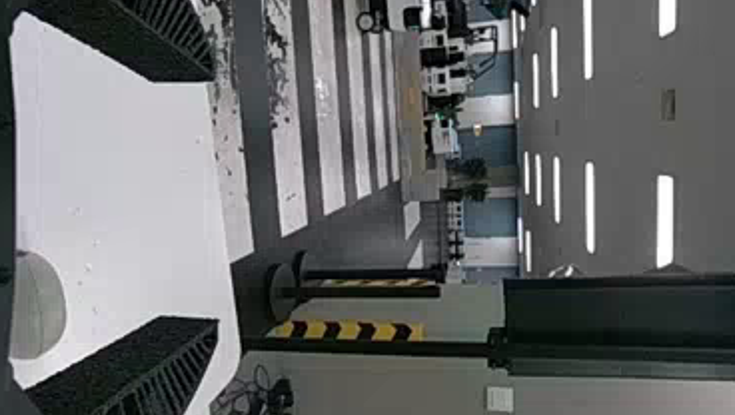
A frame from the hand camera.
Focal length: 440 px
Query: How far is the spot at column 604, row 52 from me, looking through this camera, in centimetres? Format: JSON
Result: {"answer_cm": 506.7}
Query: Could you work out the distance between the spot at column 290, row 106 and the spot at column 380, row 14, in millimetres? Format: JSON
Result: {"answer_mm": 2183}
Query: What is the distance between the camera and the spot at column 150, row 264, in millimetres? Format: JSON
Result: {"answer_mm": 454}
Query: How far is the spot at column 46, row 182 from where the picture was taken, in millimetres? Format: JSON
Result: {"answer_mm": 348}
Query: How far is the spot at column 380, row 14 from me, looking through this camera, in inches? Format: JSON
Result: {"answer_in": 169.4}
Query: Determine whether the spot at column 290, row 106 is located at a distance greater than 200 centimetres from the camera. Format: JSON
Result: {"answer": true}
